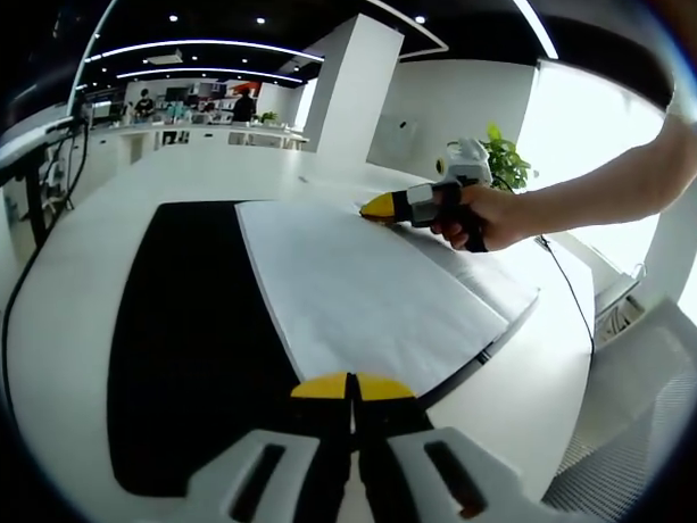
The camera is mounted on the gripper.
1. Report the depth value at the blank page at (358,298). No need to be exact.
7 inches
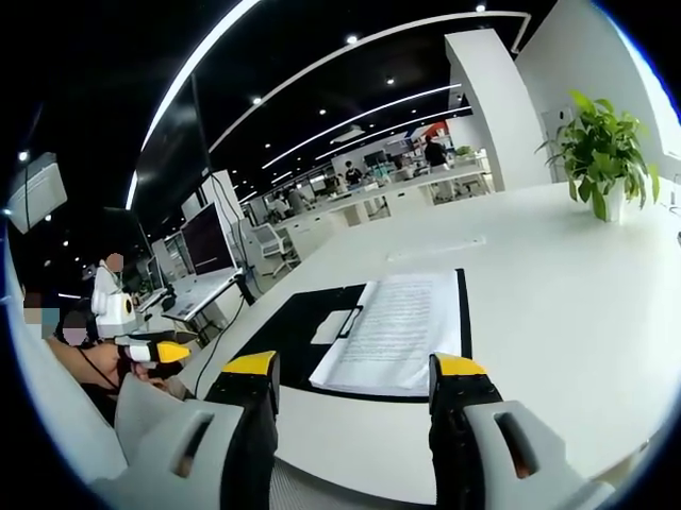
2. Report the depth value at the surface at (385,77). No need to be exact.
123 inches
